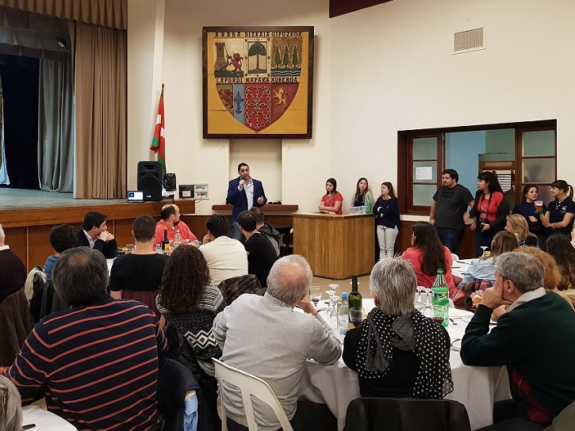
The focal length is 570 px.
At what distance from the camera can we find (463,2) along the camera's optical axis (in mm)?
8017

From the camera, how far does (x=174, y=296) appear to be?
3046mm

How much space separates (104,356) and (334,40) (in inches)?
330

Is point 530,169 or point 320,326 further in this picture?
point 530,169

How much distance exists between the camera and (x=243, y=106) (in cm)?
962

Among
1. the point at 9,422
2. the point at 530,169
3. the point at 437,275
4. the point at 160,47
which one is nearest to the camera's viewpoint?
the point at 9,422

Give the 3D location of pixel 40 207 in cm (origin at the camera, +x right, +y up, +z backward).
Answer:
(-332, 10, -761)

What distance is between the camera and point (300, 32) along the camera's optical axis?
944 centimetres

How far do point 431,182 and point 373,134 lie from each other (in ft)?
4.07

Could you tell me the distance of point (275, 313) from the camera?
250 cm

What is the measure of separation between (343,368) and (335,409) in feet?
0.65

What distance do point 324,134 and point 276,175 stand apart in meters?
1.13

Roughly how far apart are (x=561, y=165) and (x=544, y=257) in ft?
15.0

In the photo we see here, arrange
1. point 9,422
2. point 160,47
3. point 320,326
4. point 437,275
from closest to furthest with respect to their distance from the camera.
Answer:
1. point 9,422
2. point 320,326
3. point 437,275
4. point 160,47

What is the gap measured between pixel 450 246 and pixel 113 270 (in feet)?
17.7

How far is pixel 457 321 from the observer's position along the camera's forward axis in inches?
133

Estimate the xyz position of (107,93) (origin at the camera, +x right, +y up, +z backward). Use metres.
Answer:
(-3.11, 2.10, -9.79)

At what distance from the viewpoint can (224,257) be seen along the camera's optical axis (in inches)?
165

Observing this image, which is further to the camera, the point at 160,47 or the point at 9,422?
the point at 160,47

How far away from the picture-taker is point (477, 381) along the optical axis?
2.62 meters

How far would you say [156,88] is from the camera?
31.1 feet

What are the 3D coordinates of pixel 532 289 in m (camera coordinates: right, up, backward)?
(1.10, -0.33, -2.54)
